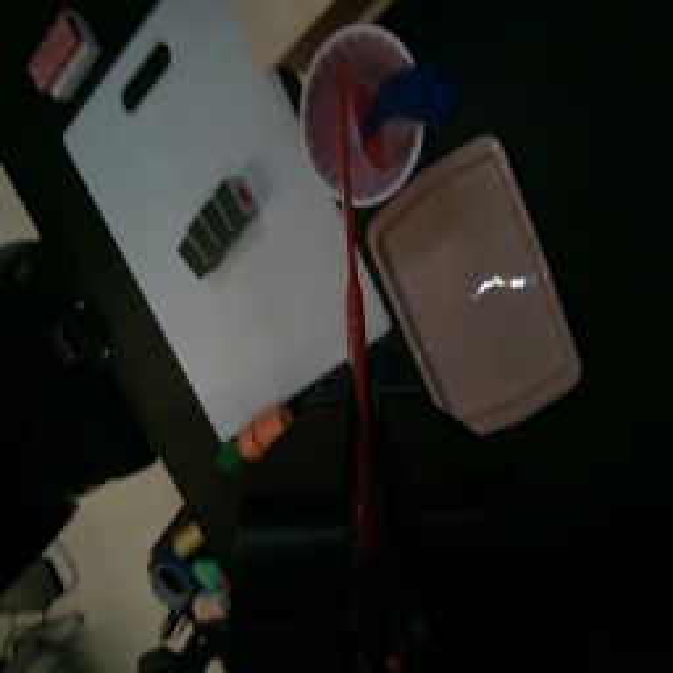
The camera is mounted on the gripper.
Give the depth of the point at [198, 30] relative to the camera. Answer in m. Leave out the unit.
0.436

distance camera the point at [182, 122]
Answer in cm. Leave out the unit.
46.7

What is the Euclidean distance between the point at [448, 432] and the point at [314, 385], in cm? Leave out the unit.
41.9

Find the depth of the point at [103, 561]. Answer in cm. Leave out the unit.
173.5

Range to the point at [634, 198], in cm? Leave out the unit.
37.1

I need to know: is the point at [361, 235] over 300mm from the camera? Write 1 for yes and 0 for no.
1

